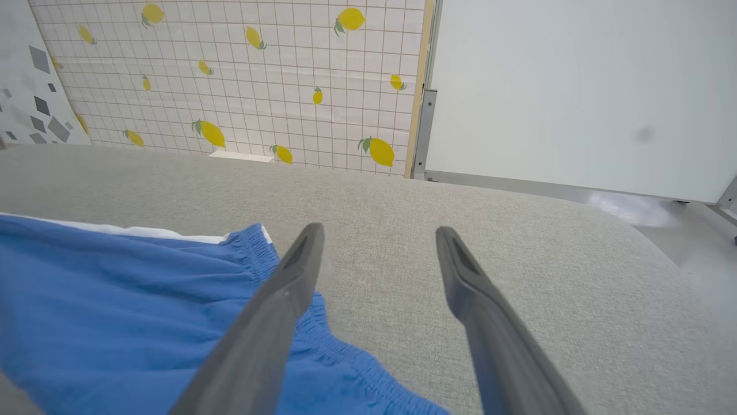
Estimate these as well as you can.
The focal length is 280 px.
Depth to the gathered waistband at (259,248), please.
22.4 cm.
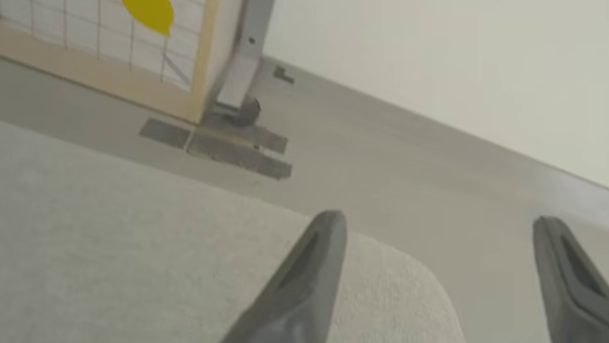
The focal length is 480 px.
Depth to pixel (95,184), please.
32.8 cm.
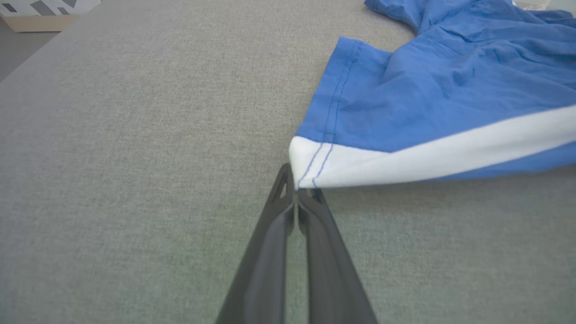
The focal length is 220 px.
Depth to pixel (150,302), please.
10.9 cm.
